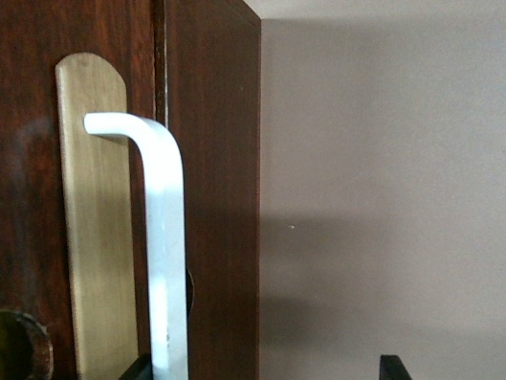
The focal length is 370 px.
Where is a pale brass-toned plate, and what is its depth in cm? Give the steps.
Position in the image: (95, 239)
Edge pixels: (66, 227), (131, 223)
Size in pixels = √((131 - 66)² + (227 - 223)²) = 65 px
Actual size ≈ 2.5 cm
Distance from the camera = focal length × actual size / size in pixels = 370 × 2.5 / 65 = 14.2 cm
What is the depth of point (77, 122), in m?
0.12
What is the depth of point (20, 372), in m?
0.12
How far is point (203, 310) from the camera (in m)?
0.21
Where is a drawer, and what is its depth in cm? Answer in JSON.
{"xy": [23, 249], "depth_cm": 11.5}
